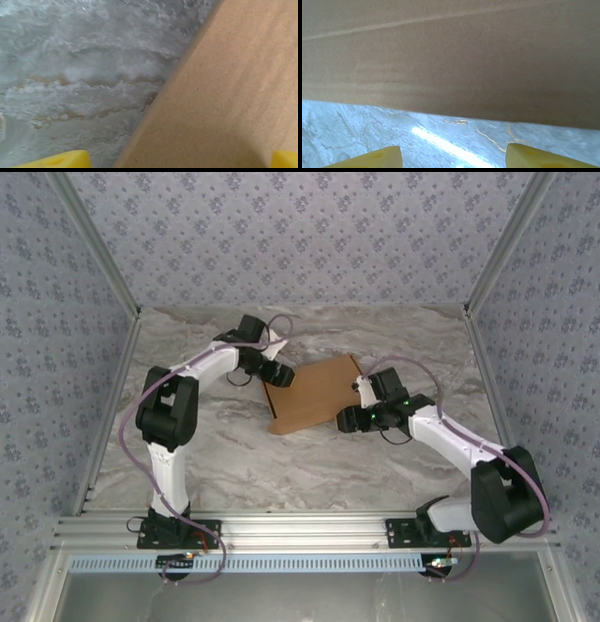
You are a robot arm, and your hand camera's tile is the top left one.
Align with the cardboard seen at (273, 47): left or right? right
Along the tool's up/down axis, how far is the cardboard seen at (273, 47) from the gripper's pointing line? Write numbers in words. thirty-six millimetres up
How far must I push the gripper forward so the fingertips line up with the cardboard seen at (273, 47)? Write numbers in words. thirty-two millimetres
